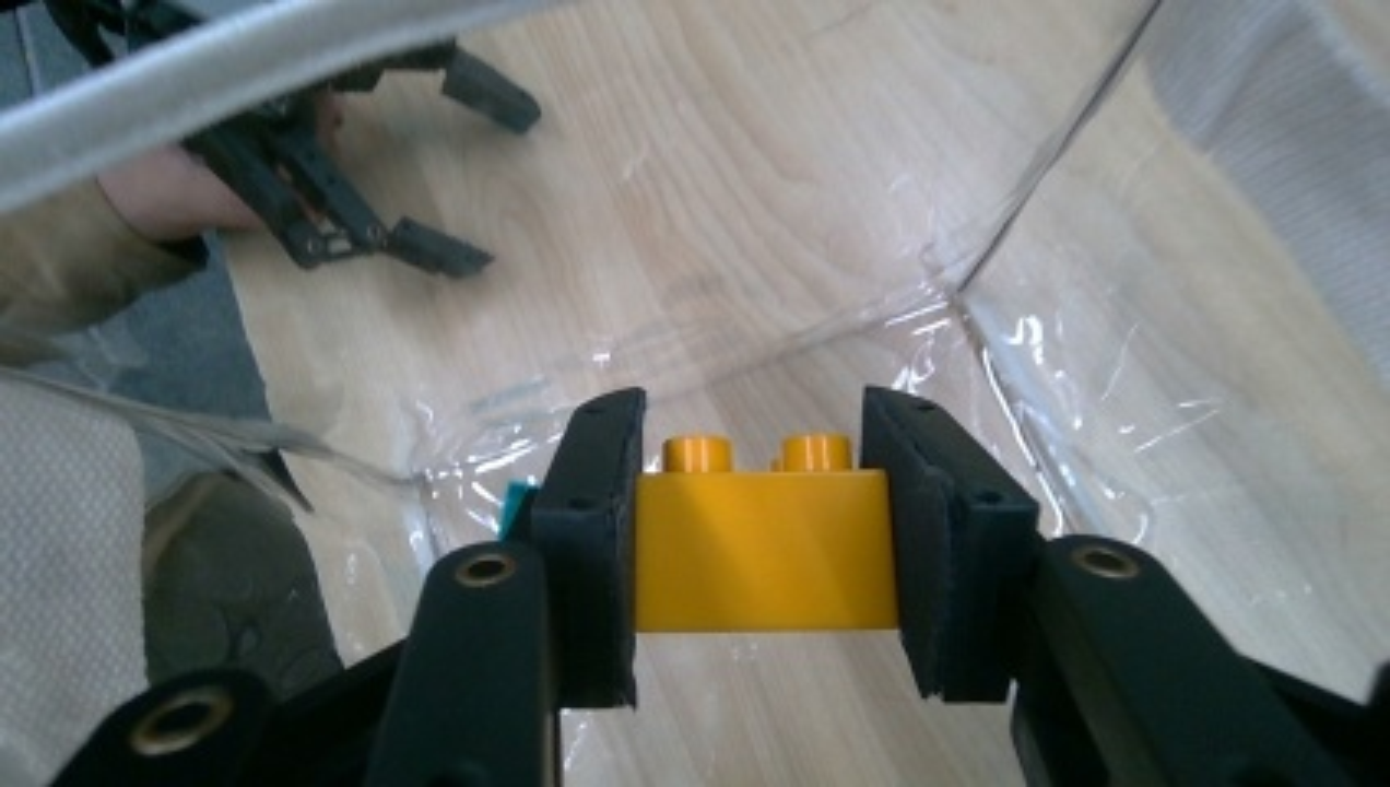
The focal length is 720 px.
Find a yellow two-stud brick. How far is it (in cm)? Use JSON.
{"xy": [765, 549], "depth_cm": 8.8}
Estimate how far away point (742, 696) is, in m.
0.254
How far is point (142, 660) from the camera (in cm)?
13.8
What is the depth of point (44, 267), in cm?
29.0
